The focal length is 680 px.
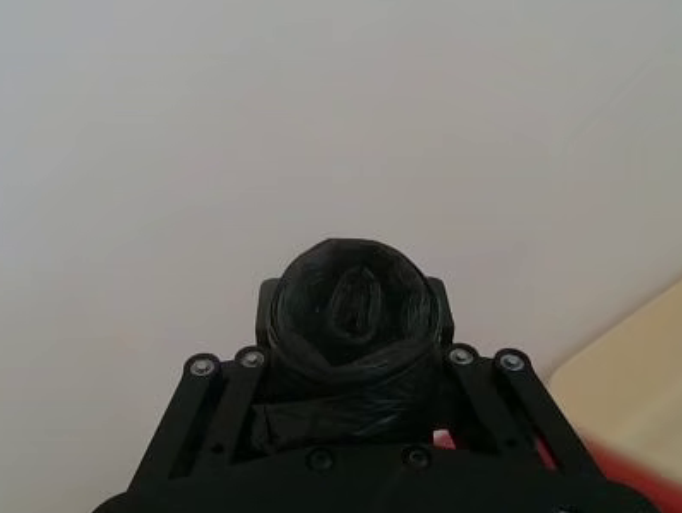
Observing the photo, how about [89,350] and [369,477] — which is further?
[89,350]

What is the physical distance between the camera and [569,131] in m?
0.448

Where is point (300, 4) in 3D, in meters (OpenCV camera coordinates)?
(-0.020, -0.124, 0.326)

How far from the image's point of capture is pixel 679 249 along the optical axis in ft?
1.795

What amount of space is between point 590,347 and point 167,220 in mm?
332

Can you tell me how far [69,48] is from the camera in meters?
0.277

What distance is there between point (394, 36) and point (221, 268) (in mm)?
154

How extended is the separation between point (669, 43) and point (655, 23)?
0.022 meters

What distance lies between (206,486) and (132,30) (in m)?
0.230

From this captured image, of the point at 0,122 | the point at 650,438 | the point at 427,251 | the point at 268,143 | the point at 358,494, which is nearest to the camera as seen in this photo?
the point at 358,494

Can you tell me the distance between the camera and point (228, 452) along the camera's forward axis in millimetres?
141

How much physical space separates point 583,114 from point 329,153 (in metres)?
0.197

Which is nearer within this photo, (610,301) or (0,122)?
(0,122)

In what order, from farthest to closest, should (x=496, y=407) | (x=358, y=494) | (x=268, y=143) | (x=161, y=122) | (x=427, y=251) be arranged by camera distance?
(x=427, y=251) → (x=268, y=143) → (x=161, y=122) → (x=496, y=407) → (x=358, y=494)

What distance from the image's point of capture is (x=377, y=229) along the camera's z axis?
0.390 m

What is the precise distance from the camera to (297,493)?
0.381ft

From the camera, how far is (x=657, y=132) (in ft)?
1.626

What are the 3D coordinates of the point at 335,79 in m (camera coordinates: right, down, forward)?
(-0.003, -0.092, 0.347)

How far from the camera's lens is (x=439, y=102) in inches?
15.21

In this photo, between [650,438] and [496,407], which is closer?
[496,407]

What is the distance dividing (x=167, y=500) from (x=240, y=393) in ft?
0.127

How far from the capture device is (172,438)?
0.465 ft

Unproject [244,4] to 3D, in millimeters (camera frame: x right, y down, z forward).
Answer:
(-45, -118, 311)
